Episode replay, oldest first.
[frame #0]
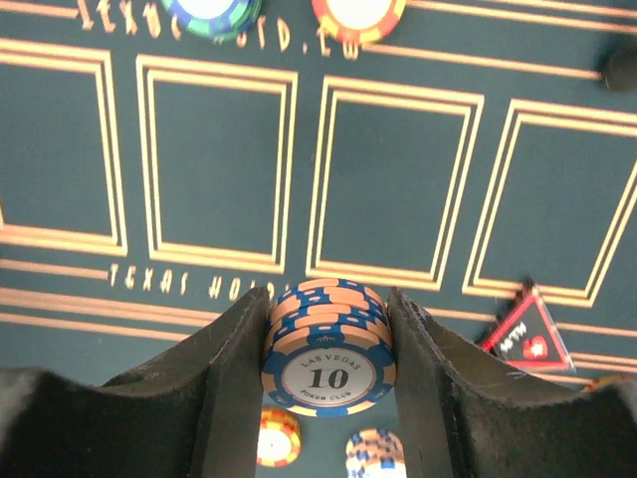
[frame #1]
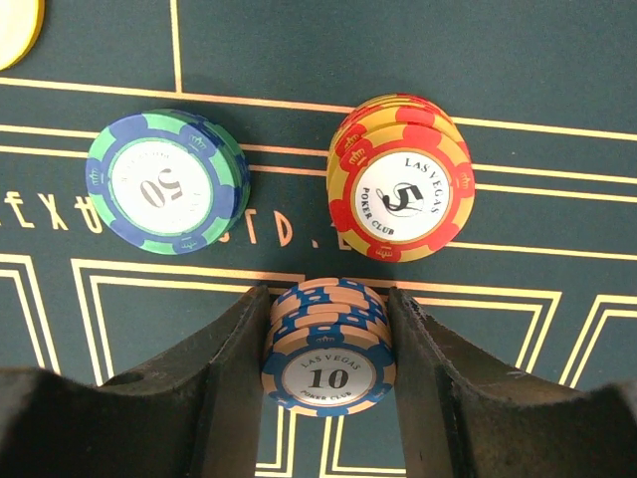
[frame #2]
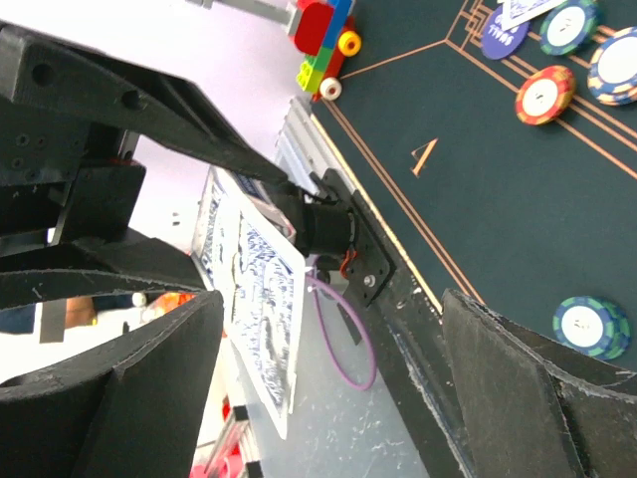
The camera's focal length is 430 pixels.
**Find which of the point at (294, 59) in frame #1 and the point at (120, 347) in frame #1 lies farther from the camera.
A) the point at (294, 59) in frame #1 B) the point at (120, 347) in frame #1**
B) the point at (120, 347) in frame #1

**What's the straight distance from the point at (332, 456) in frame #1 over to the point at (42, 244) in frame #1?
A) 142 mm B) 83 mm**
A) 142 mm

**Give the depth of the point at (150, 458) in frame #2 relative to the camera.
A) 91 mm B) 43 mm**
A) 91 mm

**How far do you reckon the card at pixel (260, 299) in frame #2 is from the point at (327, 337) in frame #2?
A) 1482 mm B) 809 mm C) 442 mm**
C) 442 mm

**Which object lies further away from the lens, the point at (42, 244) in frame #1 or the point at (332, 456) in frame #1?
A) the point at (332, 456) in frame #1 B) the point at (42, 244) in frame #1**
A) the point at (332, 456) in frame #1

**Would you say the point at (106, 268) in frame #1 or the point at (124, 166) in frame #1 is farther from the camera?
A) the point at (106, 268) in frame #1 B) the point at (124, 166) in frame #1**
A) the point at (106, 268) in frame #1

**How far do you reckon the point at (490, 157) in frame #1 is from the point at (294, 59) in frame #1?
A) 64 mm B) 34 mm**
A) 64 mm

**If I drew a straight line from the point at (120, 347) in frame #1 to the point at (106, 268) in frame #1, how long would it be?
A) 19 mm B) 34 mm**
B) 34 mm

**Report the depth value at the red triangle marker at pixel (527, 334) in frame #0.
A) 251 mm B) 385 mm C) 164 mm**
A) 251 mm

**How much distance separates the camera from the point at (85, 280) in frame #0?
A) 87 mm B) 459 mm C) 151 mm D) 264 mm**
D) 264 mm

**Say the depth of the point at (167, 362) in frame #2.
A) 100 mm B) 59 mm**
A) 100 mm

